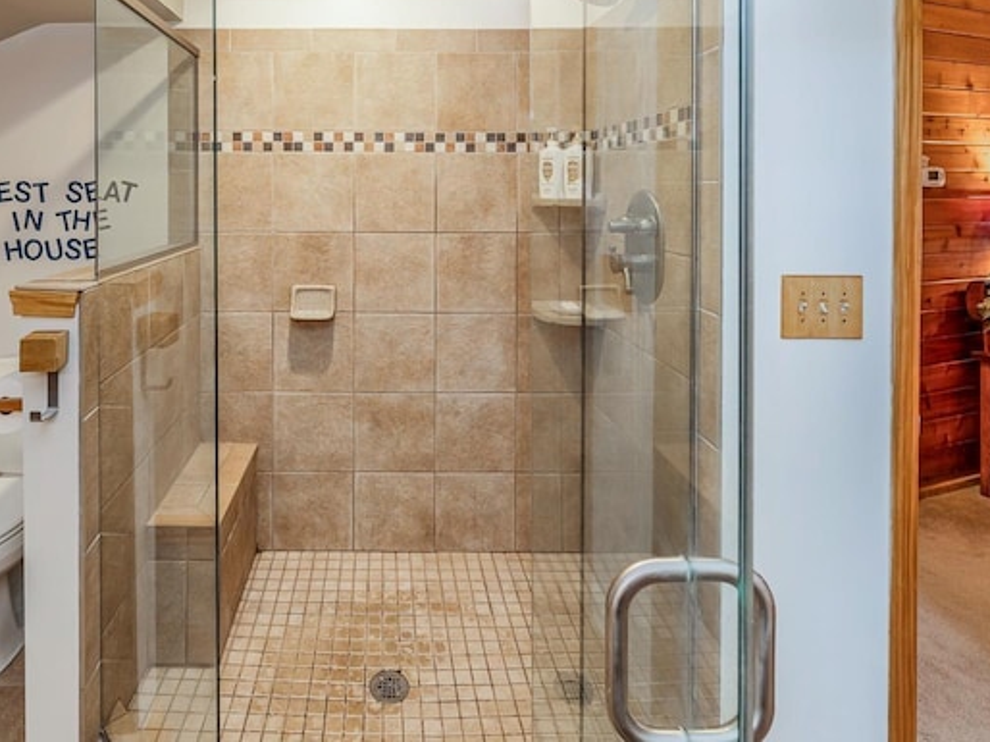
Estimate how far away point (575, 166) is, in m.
2.062
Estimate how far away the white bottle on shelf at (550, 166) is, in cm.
238.1
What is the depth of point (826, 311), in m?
1.425
